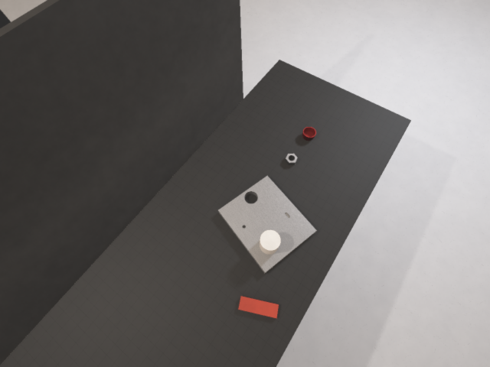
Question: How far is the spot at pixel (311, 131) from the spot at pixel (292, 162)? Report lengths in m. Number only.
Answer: 0.143

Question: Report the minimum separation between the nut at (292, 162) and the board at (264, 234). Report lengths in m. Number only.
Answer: 0.082

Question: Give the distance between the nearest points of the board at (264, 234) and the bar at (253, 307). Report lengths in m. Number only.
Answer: 0.065

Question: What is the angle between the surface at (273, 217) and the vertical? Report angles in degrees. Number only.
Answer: 90

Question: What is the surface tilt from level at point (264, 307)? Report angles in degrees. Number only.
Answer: 0

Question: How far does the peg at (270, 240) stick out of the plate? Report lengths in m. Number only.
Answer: 0.054

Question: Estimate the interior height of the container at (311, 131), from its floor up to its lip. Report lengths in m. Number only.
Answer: 0.018

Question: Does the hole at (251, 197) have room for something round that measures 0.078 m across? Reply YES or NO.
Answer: NO

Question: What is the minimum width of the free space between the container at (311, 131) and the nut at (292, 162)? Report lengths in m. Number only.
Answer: 0.073

